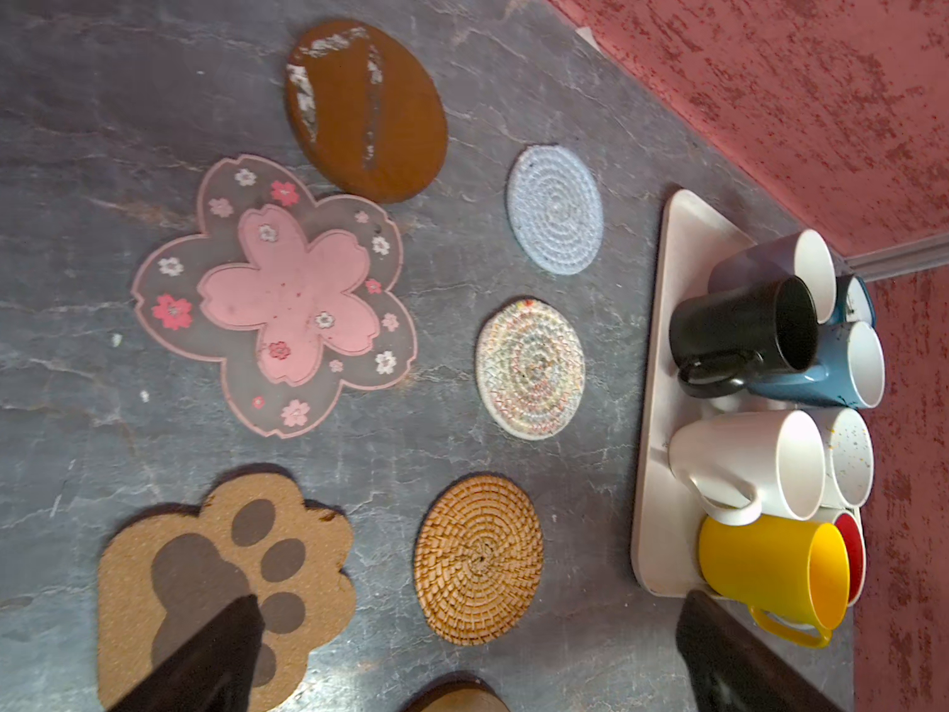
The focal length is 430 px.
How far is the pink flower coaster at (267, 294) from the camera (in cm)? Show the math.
Real span ≈ 13.4 cm
Edges: (221, 362), (373, 202)
Span in pixels = √((373 − 221)² + (362 − 202)²) = 221 px
Distance from the camera = focal length × real span / span in pixels = 430 × 13.4 / 221 = 26.1 cm
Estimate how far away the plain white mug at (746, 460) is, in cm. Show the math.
Real span ≈ 8.9 cm
Edges: (743, 413), (752, 521)
Span in pixels = √((752 − 743)² + (521 − 413)²) = 108 px
Distance from the camera = focal length × real span / span in pixels = 430 × 8.9 / 108 = 35.4 cm
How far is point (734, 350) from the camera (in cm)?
38.2
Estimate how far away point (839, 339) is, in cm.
41.3
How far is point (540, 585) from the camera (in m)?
0.334
